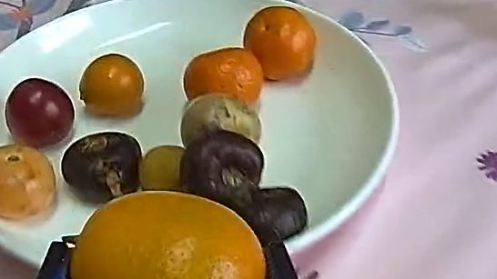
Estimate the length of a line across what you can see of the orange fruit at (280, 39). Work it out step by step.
True span ≈ 4.7 cm
Edges: (261, 10), (303, 73)
Span in the image = √((303 - 261)² + (73 - 10)²) = 76 px
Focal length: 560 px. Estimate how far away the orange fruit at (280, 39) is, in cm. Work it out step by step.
Distance from the camera = focal length · true span / span in the image = 560 · 4.7 / 76 = 34.6 cm
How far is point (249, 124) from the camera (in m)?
0.284
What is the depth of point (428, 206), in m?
0.272
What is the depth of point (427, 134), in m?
0.315
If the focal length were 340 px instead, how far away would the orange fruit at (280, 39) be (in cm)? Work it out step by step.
Distance from the camera = focal length · true span / span in the image = 340 · 4.7 / 76 = 21.0 cm
